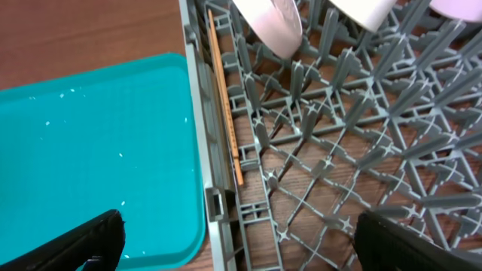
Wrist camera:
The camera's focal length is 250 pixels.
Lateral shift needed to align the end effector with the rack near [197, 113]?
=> 4.2 centimeters to the left
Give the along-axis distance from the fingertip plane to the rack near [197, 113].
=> ~15.7 centimeters
